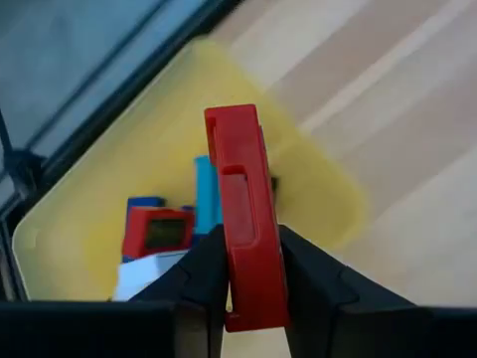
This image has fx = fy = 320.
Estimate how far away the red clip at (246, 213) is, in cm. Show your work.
Physical size: about 6.1 cm
Endpoints: (236, 106), (258, 329)
Apparent size = sqrt((258 - 236)^2 + (329 - 106)^2) = 224 px
Depth = focal length * physical size / apparent size = 320 * 6.1 / 224 = 8.7 cm
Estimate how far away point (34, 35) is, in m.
2.115
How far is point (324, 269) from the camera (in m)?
0.072
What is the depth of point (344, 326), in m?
0.055
